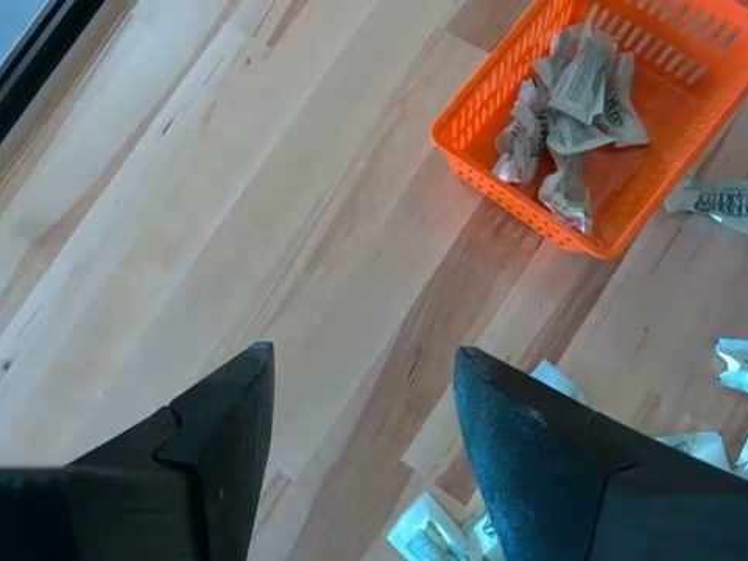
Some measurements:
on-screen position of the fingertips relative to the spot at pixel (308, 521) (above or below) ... above
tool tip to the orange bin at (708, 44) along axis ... 21.1 cm
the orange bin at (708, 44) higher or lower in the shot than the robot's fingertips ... higher
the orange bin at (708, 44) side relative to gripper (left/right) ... right
